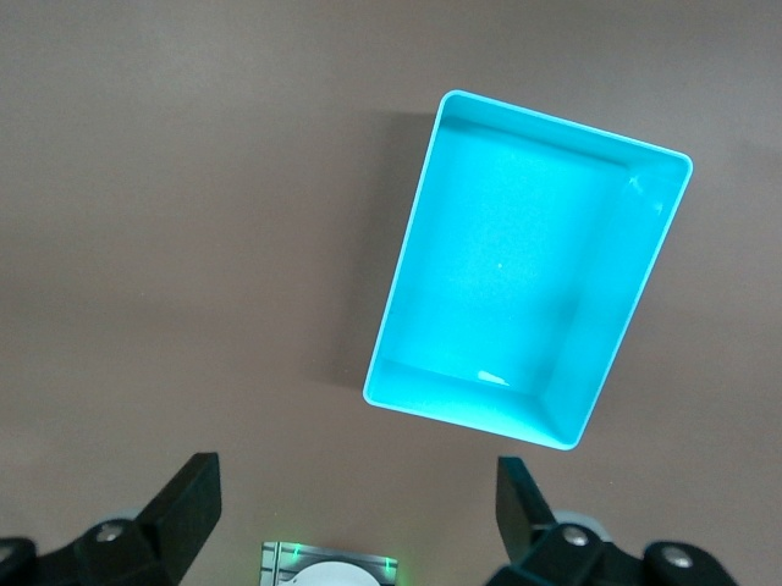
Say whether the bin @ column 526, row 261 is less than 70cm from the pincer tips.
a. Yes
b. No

a. Yes

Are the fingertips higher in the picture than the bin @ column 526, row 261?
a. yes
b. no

b. no

